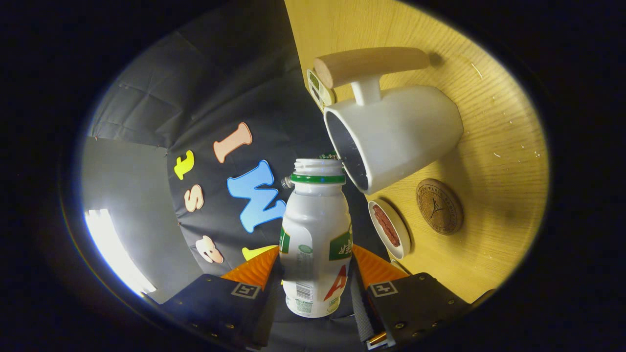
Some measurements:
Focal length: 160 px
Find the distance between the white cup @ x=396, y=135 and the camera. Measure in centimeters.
10.0 centimetres
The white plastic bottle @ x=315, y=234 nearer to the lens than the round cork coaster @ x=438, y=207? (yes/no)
yes
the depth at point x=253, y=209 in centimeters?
77.1 centimetres
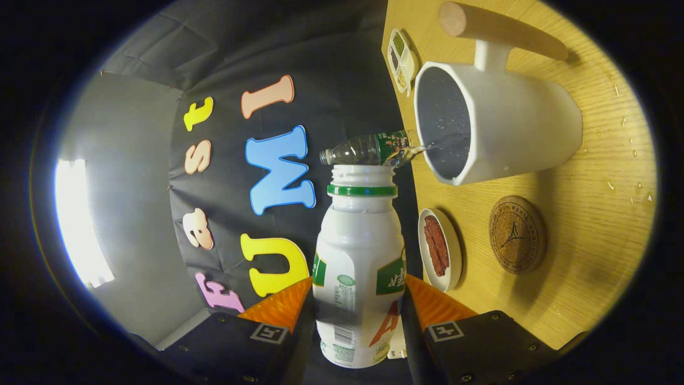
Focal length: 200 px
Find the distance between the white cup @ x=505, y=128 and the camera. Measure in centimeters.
7.5 centimetres
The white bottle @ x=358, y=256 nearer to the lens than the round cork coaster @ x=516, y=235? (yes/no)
yes
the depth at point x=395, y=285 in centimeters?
10.0 centimetres
